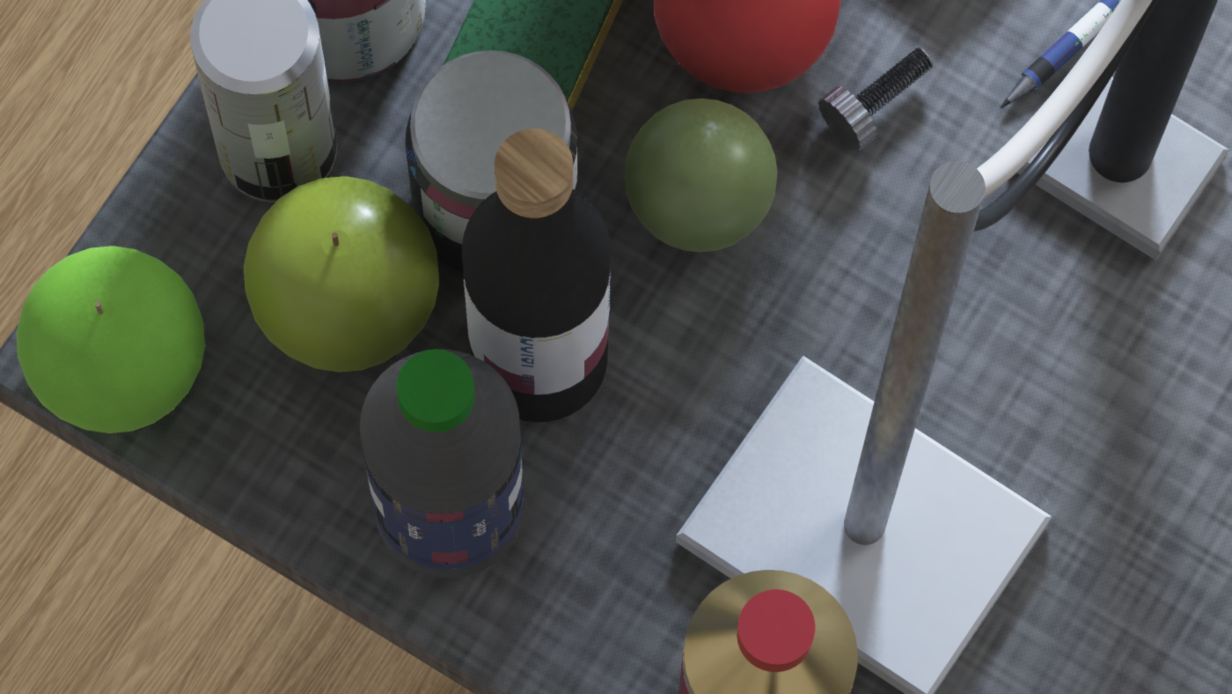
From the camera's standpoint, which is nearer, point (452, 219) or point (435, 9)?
point (452, 219)

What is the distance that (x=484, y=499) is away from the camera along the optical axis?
1490 millimetres

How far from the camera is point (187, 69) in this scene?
249.3cm

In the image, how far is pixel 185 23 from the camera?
2504mm

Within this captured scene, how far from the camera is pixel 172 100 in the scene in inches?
97.87

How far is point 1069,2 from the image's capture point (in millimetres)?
1674

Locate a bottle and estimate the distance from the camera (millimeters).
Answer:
(443, 462), 1459 millimeters

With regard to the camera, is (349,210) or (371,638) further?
(371,638)

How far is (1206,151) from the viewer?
163.6 cm

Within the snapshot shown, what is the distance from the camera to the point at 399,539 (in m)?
1.551

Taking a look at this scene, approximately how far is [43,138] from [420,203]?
946 mm

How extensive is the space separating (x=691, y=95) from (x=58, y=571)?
863mm

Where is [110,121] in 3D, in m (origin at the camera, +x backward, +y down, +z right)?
(-2.481, -0.151, -0.340)

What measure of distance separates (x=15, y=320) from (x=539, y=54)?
2.916ft

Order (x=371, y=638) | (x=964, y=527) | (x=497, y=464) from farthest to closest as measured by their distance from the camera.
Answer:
(x=371, y=638) → (x=964, y=527) → (x=497, y=464)

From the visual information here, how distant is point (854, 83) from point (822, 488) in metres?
0.196

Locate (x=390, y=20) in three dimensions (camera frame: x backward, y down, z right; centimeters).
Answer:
(-161.0, -14.2, -9.9)

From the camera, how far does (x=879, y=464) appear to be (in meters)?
1.465
